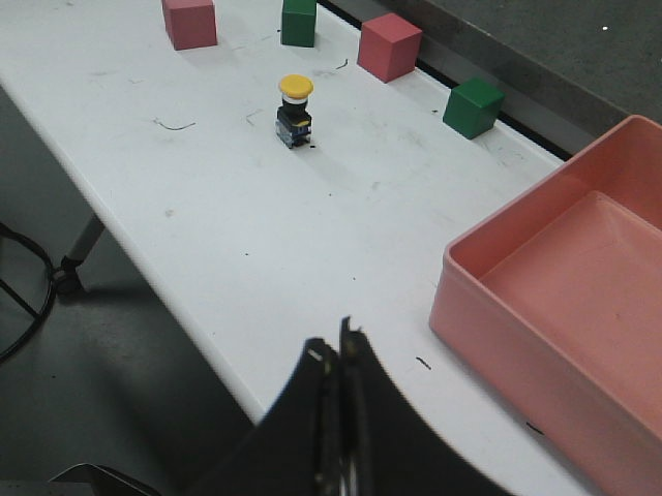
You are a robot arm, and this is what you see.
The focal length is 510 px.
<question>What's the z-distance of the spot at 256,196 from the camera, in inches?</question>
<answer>21.7 in</answer>
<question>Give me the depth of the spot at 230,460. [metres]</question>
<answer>0.069 m</answer>
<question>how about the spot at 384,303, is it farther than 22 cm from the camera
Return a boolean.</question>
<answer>true</answer>
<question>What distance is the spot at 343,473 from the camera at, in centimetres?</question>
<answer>10.7 cm</answer>
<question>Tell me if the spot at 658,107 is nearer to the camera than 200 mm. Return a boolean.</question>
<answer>false</answer>
